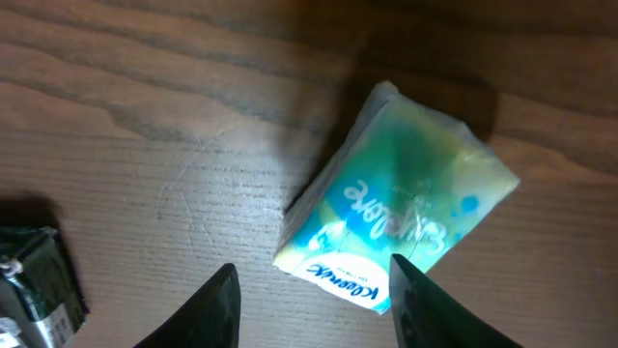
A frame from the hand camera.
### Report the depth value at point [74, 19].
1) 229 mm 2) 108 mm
2

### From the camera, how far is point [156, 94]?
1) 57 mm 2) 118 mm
2

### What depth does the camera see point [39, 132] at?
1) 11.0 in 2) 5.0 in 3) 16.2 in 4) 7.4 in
2

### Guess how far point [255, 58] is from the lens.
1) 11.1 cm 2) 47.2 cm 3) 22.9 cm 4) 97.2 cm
1

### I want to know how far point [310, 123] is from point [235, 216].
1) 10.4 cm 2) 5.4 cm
2

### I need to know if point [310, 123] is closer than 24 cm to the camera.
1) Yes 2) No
1

